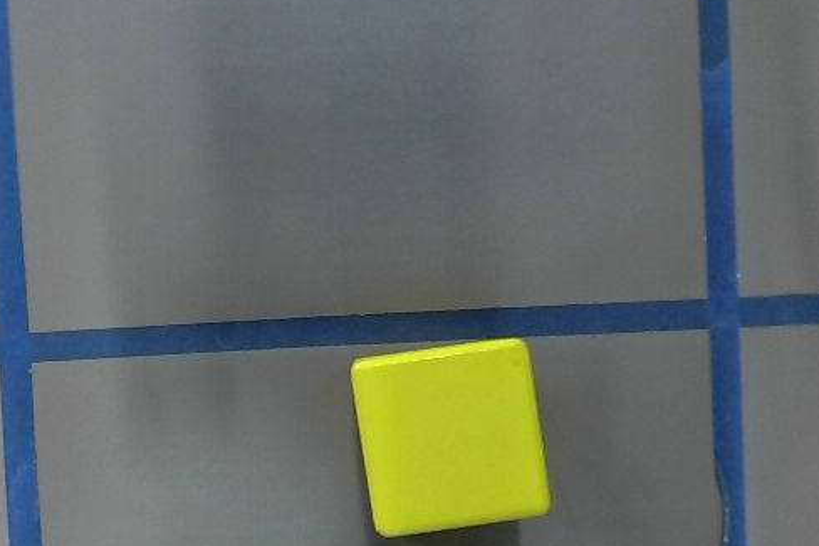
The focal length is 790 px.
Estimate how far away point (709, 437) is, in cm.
26.9
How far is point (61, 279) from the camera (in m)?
0.27
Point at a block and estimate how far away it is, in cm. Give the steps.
Position in the image: (447, 415)
Endpoints: (438, 349), (463, 527)
Span in pixels = sqrt((463 - 438)^2 + (527 - 349)^2) = 180 px
Real span ≈ 5.1 cm
Distance = focal length * real span / span in pixels = 790 * 5.1 / 180 = 22.4 cm
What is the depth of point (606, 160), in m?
0.26
